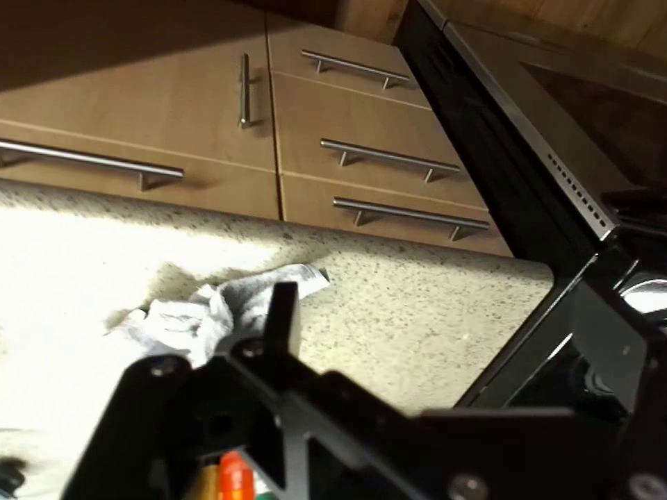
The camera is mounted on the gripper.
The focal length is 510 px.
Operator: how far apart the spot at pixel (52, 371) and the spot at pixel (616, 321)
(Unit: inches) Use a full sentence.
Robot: The spot at pixel (52, 371) and the spot at pixel (616, 321) are 23.0 in apart.
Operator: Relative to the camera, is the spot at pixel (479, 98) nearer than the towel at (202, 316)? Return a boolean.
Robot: False
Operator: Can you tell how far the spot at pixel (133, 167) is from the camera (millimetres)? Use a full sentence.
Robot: The spot at pixel (133, 167) lies at roughly 516 mm from the camera.
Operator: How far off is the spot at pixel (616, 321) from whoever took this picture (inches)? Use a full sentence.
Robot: From the lens, the spot at pixel (616, 321) is about 5.3 in away.
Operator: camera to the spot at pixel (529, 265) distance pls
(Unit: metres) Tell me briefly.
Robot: The depth of the spot at pixel (529, 265) is 0.583 m.
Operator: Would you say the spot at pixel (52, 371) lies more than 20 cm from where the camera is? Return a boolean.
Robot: True
